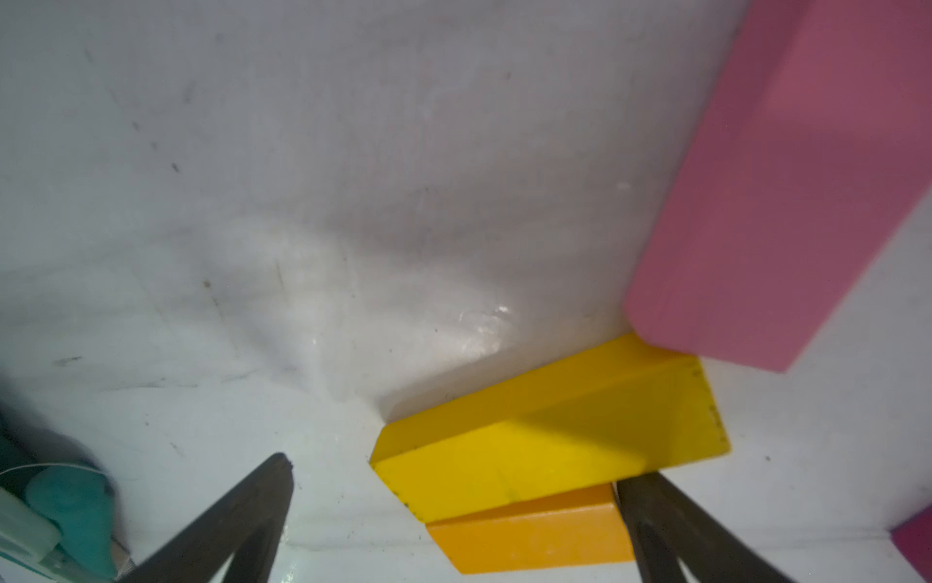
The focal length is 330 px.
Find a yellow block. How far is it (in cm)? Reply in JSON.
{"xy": [609, 416], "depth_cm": 7.5}
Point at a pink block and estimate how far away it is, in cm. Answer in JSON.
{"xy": [804, 175], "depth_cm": 5.0}
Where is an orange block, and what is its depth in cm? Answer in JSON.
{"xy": [568, 529], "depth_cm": 9.5}
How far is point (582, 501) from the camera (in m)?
0.091
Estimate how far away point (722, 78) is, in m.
0.055
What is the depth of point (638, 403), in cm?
7.3
